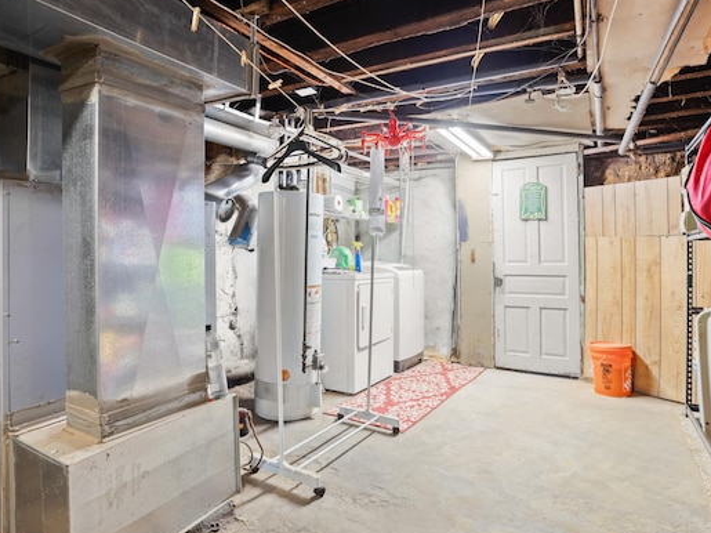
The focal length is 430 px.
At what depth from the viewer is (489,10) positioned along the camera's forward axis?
2048 millimetres

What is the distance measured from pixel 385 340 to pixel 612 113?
2.73 meters

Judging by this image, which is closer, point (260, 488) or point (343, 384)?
point (260, 488)

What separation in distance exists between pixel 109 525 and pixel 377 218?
2.07m

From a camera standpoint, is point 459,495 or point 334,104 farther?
point 334,104

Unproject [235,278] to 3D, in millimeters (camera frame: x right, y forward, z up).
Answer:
(-1173, 4189, -117)

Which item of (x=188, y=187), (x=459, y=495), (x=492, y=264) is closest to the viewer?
(x=188, y=187)

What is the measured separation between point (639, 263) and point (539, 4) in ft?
9.06

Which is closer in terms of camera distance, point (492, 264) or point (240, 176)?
point (240, 176)

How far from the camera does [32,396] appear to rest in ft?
5.90

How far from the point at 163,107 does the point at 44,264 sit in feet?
2.74

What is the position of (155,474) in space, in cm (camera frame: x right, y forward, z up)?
(-79, 167, -82)

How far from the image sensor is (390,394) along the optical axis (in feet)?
12.8

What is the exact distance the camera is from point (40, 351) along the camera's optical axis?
1.82 m

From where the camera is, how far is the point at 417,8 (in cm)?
222

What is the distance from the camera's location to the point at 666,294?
3794mm

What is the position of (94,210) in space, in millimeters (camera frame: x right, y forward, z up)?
(-952, 1573, 203)

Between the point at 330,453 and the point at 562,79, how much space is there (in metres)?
2.76

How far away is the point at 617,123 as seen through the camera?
334 centimetres

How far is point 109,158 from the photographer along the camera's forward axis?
5.27ft

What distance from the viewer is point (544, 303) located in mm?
4554

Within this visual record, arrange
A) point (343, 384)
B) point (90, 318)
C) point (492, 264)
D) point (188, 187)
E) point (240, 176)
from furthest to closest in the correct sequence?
1. point (492, 264)
2. point (343, 384)
3. point (240, 176)
4. point (188, 187)
5. point (90, 318)

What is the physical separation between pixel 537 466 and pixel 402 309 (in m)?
2.32
